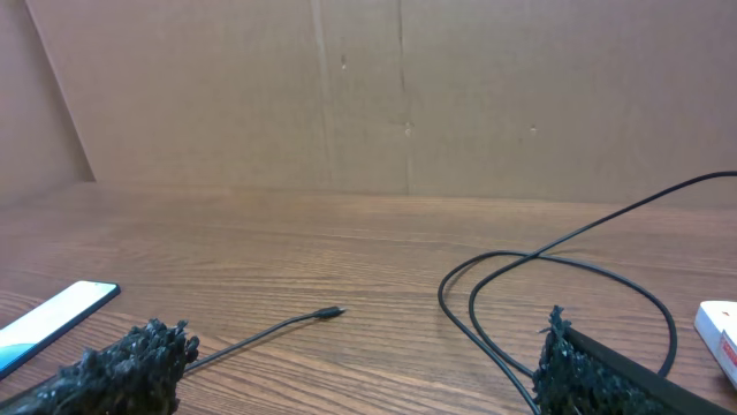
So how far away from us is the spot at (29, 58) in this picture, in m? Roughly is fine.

0.85 m

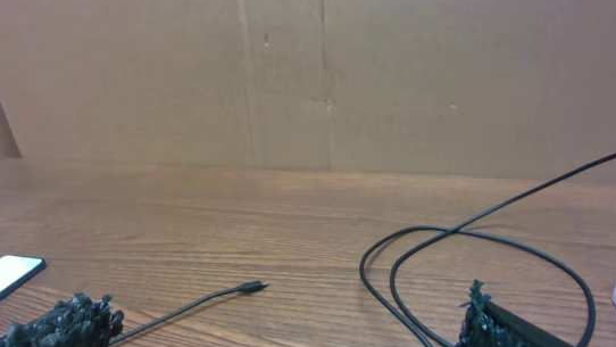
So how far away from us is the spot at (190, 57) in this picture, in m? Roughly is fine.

0.66 m

